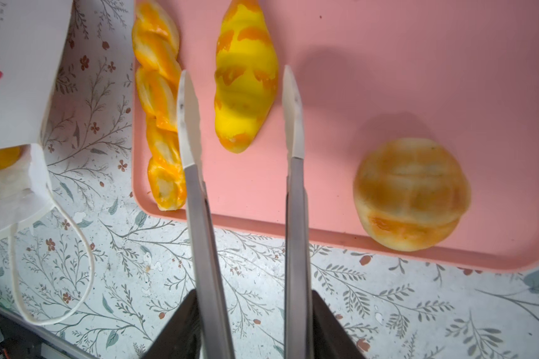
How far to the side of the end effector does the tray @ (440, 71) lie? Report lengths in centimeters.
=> Right: 15.4 centimeters.
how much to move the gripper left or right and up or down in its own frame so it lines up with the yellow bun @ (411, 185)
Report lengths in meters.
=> Right: 0.108 meters, up: 0.022 meters.
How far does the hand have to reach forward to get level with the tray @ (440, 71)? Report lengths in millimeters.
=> About 127 millimeters.
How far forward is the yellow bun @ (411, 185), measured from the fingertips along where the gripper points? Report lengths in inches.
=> About 2.5 inches.
